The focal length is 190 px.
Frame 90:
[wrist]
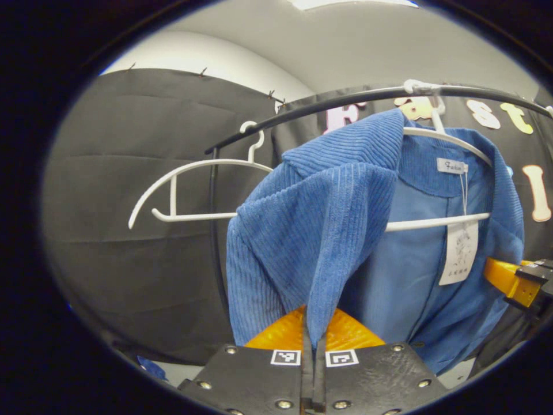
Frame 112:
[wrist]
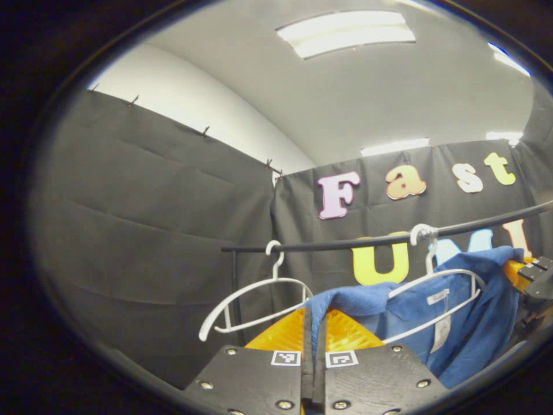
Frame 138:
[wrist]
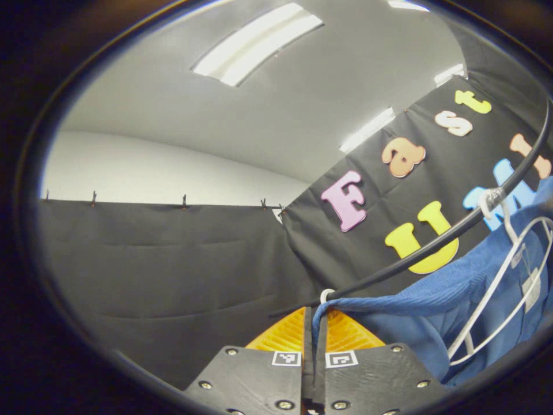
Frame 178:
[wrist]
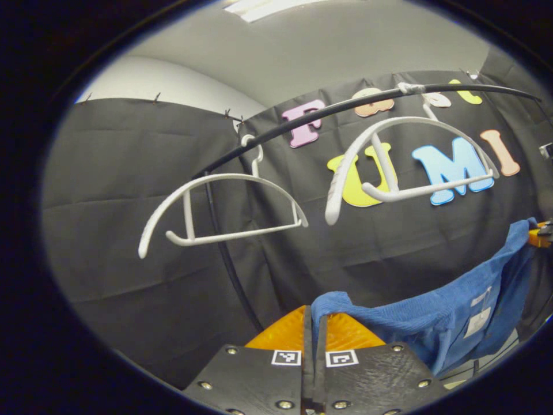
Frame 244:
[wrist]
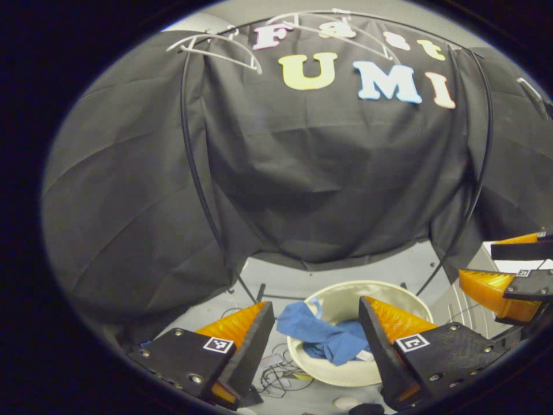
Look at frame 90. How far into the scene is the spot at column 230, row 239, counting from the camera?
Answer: 12.3 cm
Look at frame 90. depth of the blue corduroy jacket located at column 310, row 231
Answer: 10.3 cm
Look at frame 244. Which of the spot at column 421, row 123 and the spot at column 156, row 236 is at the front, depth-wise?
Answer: the spot at column 421, row 123
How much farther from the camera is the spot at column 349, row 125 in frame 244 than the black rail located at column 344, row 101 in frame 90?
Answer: 51.0 cm
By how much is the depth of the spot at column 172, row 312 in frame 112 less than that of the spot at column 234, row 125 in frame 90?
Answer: 38.5 cm
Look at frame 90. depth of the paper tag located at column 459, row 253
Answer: 12.2 cm
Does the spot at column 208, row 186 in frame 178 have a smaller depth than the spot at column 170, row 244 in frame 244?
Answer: yes
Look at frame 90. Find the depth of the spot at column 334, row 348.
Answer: 6.6 cm
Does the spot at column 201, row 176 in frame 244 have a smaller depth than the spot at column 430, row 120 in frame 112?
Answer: yes
